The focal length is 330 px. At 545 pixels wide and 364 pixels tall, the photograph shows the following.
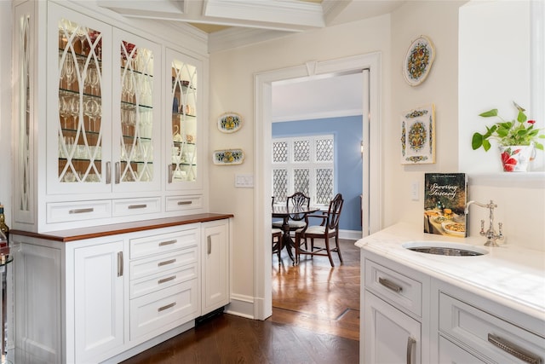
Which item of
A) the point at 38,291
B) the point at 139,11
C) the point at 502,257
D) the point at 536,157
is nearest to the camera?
the point at 502,257

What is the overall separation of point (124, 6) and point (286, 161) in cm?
548

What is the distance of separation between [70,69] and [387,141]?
2.23m

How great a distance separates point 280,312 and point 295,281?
0.91 meters

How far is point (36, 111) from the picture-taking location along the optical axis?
2.05m

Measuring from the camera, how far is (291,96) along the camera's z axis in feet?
18.3

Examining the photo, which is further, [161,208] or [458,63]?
[161,208]

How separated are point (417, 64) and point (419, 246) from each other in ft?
3.96

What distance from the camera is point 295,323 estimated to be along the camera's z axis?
2.83 metres

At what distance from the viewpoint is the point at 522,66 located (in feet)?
5.76

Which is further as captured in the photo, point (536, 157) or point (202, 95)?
point (202, 95)

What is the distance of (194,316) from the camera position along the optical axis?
8.89 feet

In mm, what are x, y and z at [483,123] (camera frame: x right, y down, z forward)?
(1169, -326, 1851)

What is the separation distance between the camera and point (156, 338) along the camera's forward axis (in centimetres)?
246

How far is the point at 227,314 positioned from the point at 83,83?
7.35 ft

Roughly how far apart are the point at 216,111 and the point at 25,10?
156cm

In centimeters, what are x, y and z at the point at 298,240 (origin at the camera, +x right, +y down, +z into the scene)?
(37, 84, 475)

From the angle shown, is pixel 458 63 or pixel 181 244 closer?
pixel 458 63

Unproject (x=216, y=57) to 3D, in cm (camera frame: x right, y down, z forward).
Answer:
(-54, -120, 322)

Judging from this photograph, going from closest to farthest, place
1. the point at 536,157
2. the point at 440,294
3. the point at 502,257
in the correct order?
the point at 440,294 < the point at 502,257 < the point at 536,157

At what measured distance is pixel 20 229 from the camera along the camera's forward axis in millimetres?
2133

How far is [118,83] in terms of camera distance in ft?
8.16

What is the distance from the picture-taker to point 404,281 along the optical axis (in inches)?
51.7
